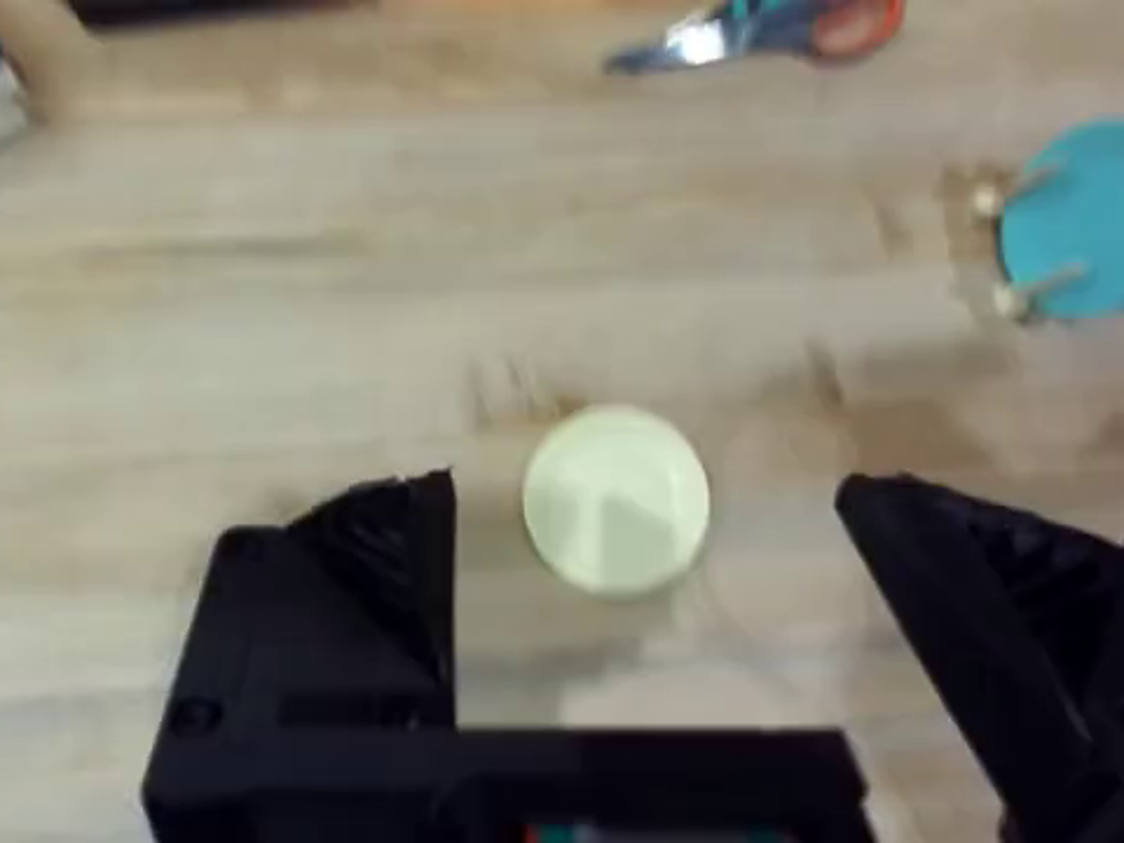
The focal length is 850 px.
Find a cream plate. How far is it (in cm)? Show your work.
Location: (617, 497)
Edge pixels: (614, 406), (614, 595)
Apparent size = 595 - 406 = 189 px
Physical size ≈ 11.7 cm
Distance from the camera = focal length · physical size / apparent size = 850 · 11.7 / 189 = 52.6 cm
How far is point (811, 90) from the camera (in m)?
0.58
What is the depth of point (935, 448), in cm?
54.7
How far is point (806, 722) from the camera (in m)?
0.52
